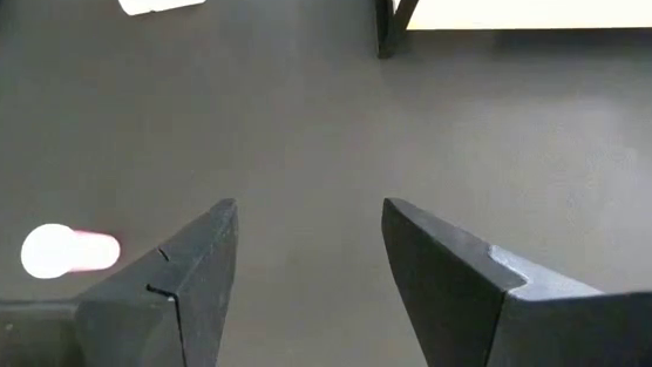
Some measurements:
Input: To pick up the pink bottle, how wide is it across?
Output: about 2.3 cm
